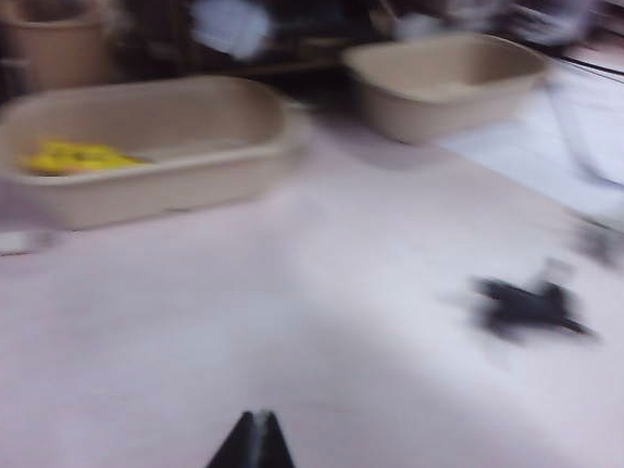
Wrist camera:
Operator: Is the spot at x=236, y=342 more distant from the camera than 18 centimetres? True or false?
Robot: True
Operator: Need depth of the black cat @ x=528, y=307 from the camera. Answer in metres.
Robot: 0.259 metres
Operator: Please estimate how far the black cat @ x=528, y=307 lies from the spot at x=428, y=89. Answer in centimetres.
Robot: 28.5 centimetres
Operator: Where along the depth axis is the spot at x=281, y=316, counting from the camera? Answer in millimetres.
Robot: 258 millimetres
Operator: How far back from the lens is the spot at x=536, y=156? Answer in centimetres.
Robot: 40.4 centimetres
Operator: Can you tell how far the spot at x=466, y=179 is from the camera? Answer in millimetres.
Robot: 371 millimetres
